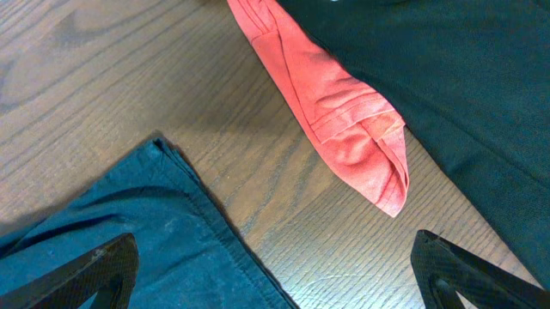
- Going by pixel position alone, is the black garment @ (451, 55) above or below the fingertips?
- The black garment @ (451, 55) appears above the fingertips in the image.
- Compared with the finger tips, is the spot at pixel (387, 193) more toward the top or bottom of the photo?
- The spot at pixel (387, 193) is closer to the top edge than the finger tips.
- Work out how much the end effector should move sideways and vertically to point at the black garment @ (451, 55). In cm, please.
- It needs 14.6 cm right and 5.0 cm up.
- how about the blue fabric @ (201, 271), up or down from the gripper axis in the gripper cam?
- Go down to aim at the blue fabric @ (201, 271).
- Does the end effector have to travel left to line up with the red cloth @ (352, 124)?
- no
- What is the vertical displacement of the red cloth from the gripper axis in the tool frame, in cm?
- 0.3 cm up relative to the gripper axis.
